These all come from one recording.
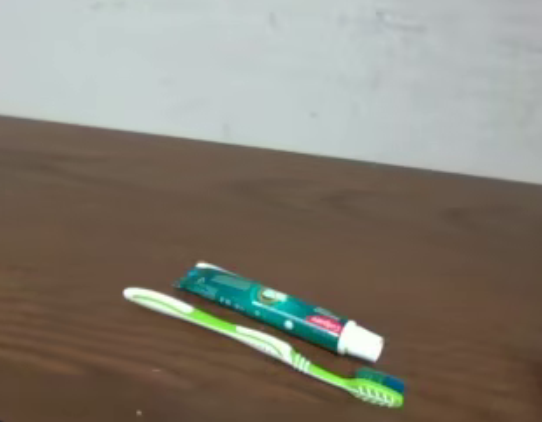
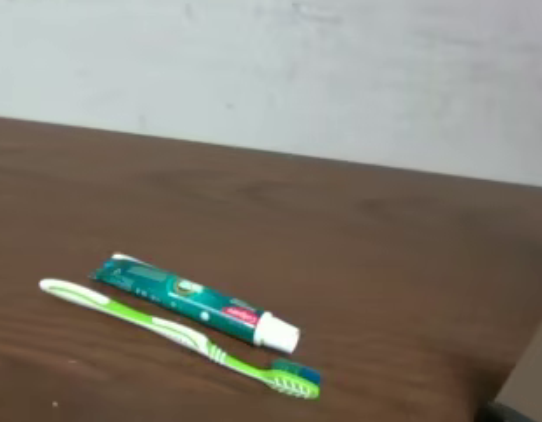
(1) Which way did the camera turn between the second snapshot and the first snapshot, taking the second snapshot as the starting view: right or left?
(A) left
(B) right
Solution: A
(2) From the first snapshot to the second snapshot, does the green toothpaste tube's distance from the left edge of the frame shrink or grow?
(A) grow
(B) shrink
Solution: B
